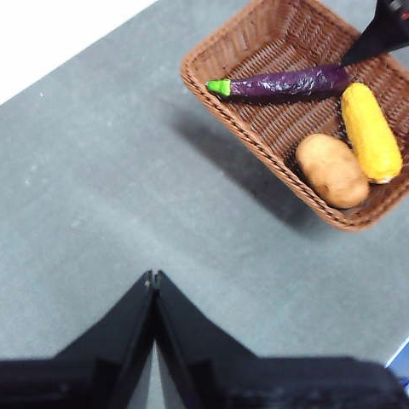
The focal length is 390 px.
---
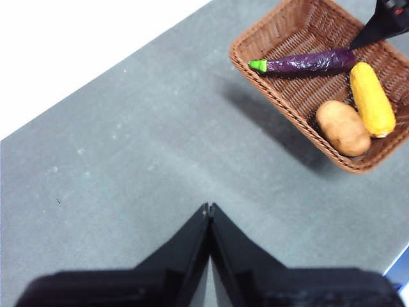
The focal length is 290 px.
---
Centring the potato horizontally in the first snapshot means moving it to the left.
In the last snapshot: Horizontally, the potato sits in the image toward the right.
